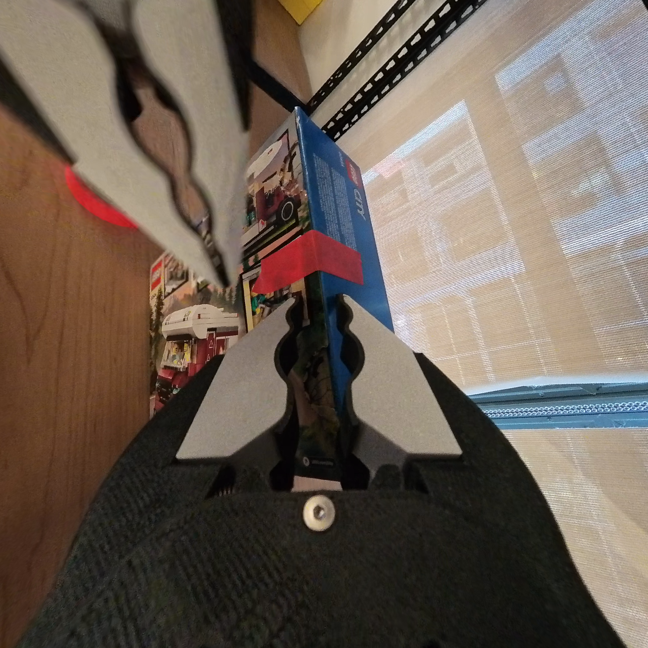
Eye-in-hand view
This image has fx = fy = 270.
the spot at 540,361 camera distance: 17.1in.
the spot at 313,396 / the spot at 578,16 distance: 27.5in.
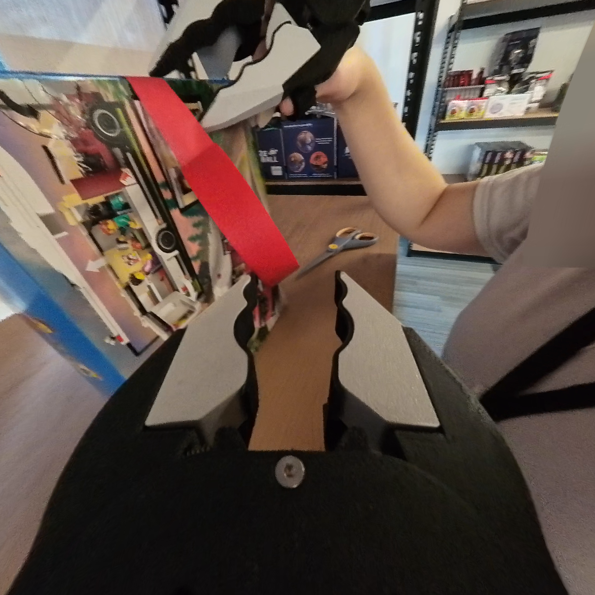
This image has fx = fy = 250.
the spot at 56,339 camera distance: 5.8in.
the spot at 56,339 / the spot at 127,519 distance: 6.0in.
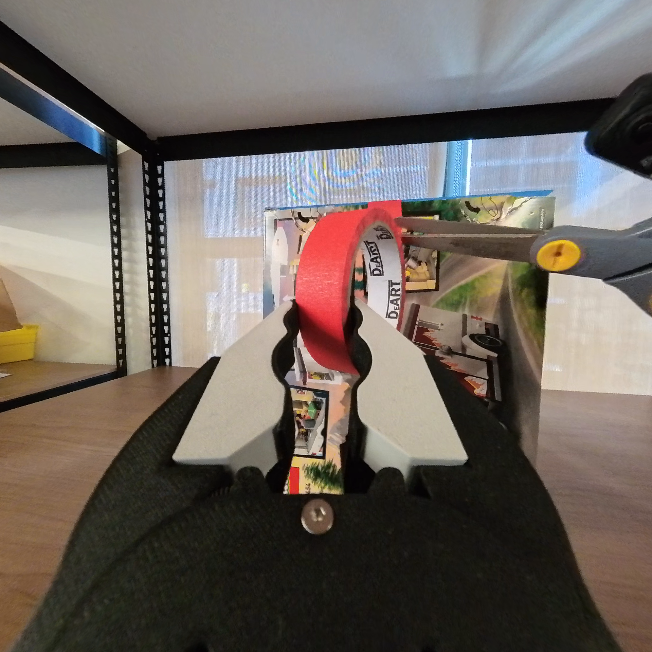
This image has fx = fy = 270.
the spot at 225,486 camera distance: 2.5in.
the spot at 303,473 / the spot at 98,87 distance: 30.9in.
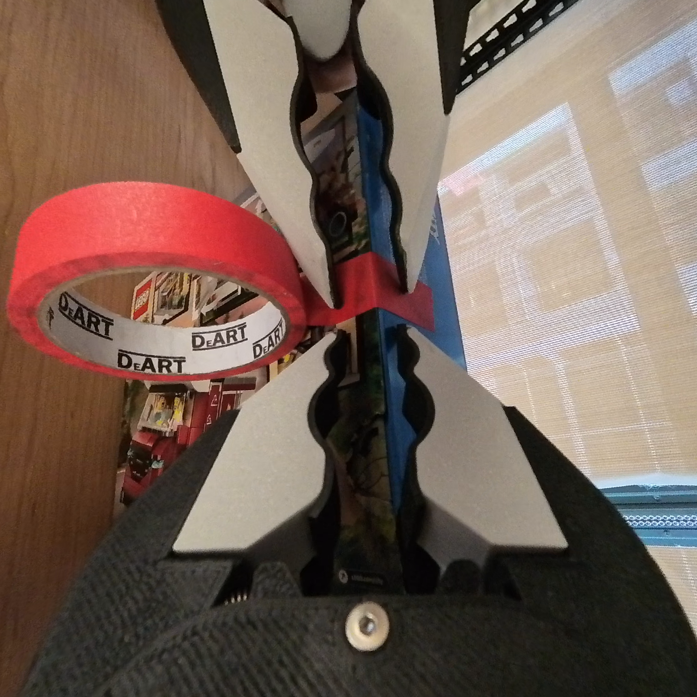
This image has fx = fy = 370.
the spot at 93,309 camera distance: 6.4in.
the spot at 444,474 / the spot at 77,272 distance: 4.4in.
